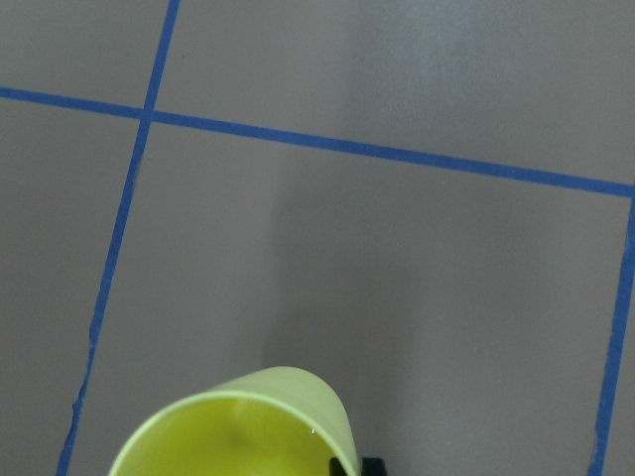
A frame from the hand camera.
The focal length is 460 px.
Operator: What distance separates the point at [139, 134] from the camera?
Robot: Approximately 40.2 centimeters.
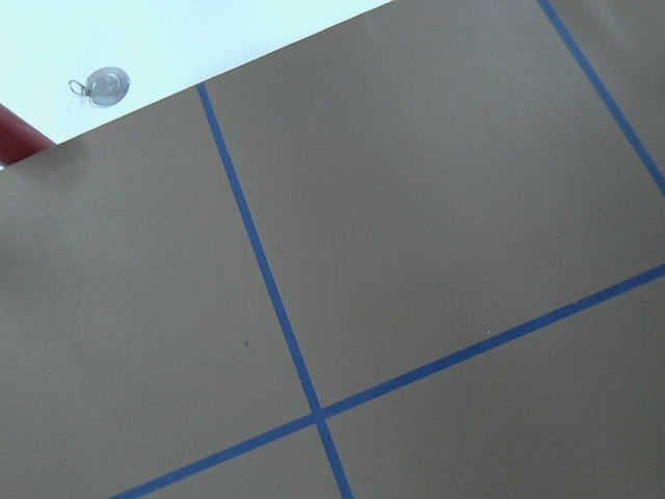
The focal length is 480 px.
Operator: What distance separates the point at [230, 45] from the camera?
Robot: Approximately 67.8 centimeters.
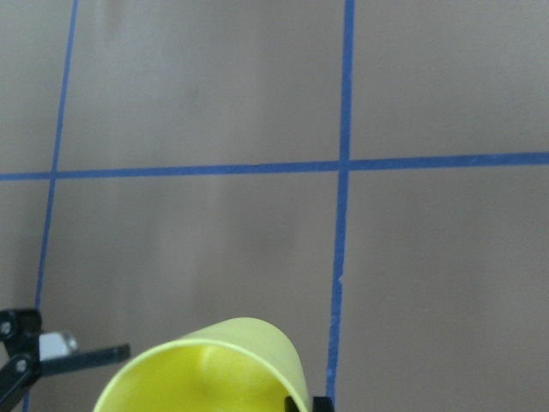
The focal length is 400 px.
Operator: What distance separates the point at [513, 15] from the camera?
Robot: Approximately 33.0 centimeters.
